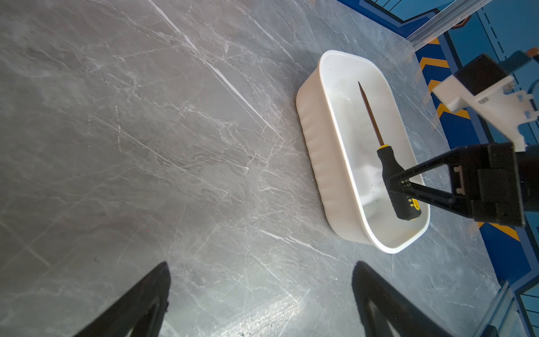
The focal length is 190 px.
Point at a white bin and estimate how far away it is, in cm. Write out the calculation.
Position in the image: (341, 141)
Edge pixels: (330, 50), (390, 253)
Apparent size = √((390 − 330)² + (253 − 50)²) = 212 px
Actual size ≈ 23.6 cm
Depth = focal length × actual size / apparent size = 190 × 23.6 / 212 = 21.2 cm
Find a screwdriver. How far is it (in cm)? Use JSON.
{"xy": [407, 208], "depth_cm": 24.3}
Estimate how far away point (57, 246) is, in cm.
13.2
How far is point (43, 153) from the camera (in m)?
0.14
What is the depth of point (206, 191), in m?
0.19
